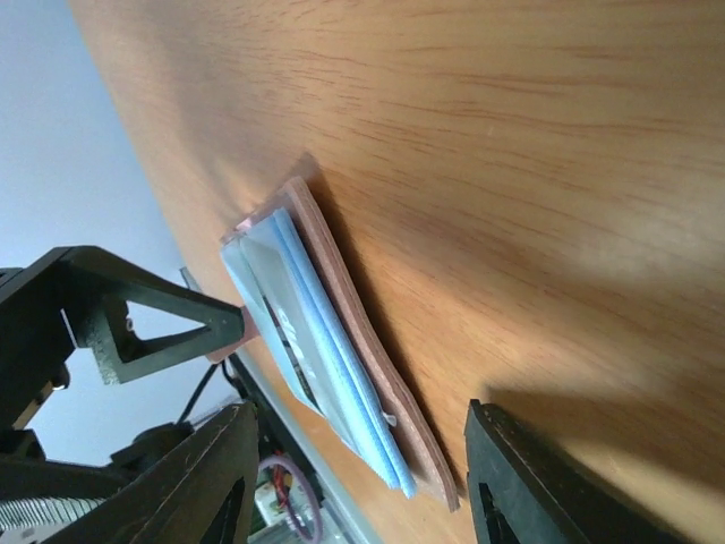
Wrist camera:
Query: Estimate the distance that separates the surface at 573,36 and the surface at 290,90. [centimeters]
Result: 7 cm
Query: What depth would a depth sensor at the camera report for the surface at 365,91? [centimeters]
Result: 8 cm
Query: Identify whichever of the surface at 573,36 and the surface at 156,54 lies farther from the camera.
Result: The surface at 156,54
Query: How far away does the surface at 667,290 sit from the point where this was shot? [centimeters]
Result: 5 cm
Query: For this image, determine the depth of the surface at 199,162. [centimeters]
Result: 23 cm
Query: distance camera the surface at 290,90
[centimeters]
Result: 11 cm
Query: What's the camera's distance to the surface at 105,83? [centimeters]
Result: 45 cm
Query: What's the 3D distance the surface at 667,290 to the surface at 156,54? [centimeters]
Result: 23 cm
